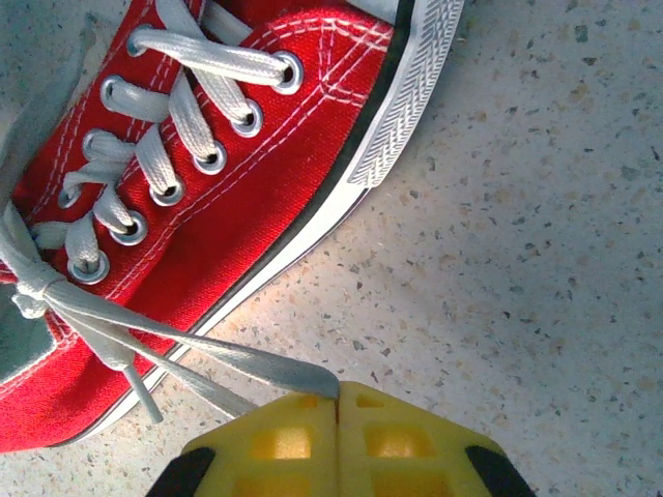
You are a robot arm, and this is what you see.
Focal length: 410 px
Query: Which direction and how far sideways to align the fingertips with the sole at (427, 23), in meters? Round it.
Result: About 0.02 m right, I think.
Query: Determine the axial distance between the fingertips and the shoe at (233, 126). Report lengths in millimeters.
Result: Around 42 mm to go.
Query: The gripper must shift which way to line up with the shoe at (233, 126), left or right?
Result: Left, as far as I can tell.
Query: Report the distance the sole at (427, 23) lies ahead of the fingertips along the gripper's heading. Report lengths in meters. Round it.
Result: Estimated 0.04 m.
